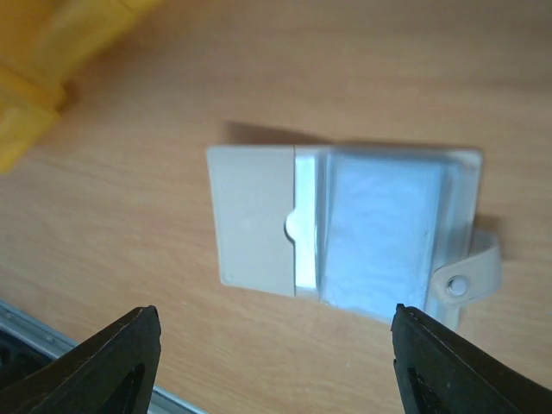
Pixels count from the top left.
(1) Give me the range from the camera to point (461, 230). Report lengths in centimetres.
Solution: 17.9 cm
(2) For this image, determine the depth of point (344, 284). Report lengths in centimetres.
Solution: 21.1 cm
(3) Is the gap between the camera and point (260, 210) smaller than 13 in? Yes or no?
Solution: Yes
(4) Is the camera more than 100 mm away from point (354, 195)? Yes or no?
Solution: Yes
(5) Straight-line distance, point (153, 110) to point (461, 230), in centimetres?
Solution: 22.7 cm
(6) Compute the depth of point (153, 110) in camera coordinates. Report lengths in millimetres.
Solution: 262 mm
